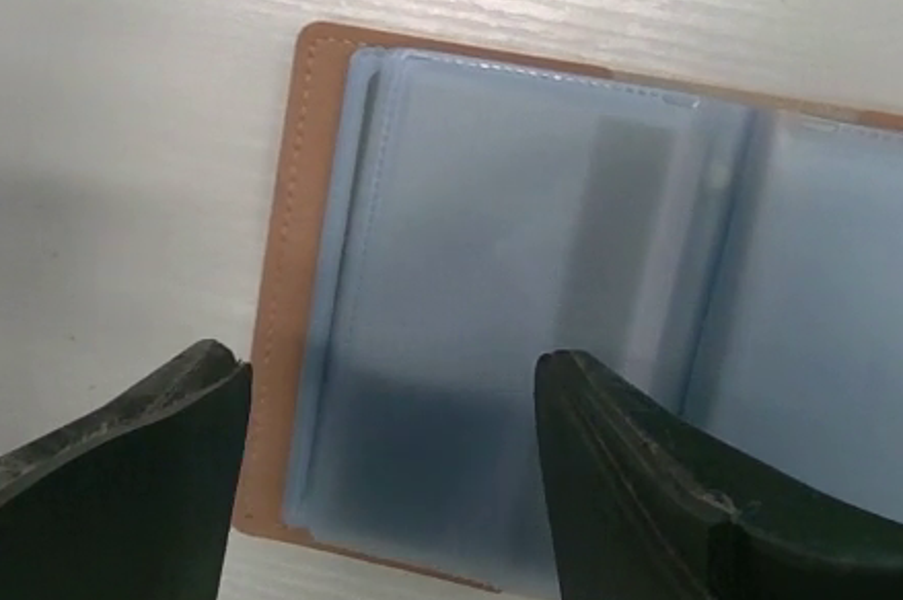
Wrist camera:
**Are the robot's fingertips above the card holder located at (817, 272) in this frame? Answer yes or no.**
no

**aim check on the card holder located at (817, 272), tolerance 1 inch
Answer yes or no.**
no

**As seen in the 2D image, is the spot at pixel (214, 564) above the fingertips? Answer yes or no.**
no

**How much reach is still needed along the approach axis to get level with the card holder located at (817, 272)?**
0.6 inches

